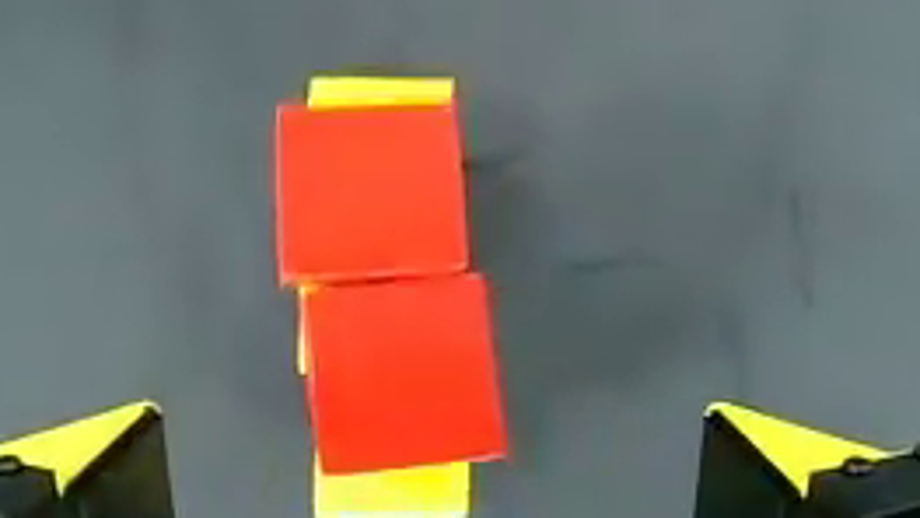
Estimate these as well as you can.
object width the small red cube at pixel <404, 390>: 1.2 inches
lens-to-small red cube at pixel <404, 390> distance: 4.5 inches
